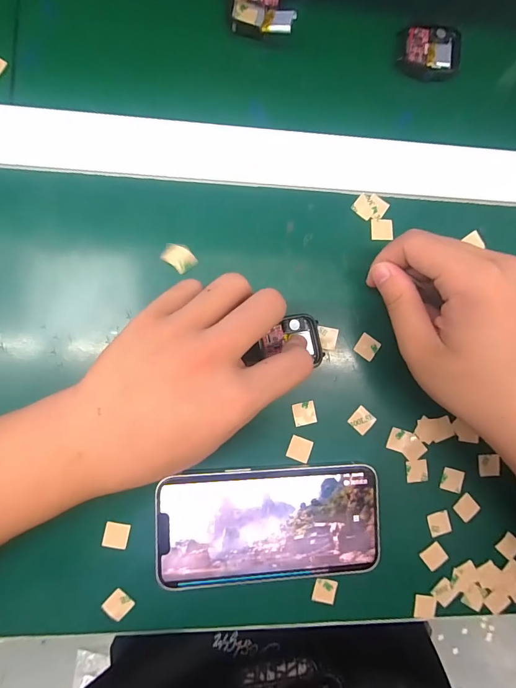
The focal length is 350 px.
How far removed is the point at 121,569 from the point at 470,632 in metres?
1.278

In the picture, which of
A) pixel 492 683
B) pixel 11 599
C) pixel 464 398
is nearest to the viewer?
pixel 464 398

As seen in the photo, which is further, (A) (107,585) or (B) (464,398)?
(A) (107,585)

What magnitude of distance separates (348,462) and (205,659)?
16.0cm

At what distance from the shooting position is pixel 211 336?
16.8cm

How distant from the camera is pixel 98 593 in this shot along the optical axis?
22.5cm

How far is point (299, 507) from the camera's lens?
0.229m

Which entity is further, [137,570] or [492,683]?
[492,683]

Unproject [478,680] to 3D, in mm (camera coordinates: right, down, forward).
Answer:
(626, 957, 990)

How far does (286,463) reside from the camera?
236 millimetres

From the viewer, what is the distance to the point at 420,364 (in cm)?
19.9

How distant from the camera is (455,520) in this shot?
24.7cm

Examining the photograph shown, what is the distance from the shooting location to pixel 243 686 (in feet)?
0.726

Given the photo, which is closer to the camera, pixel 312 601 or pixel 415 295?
pixel 415 295

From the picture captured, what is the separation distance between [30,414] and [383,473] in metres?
0.220

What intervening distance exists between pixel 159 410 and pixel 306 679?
0.698ft

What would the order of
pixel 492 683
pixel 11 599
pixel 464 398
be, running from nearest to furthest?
pixel 464 398, pixel 11 599, pixel 492 683

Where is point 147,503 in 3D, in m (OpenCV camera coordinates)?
(-0.070, 0.101, 0.221)

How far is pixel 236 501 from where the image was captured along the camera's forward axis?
22.5 cm

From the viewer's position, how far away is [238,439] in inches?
8.87

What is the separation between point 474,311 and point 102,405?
0.189 m

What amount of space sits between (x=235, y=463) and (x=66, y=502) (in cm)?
9.5

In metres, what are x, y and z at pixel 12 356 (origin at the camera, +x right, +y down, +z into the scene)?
(-0.157, 0.008, 0.222)
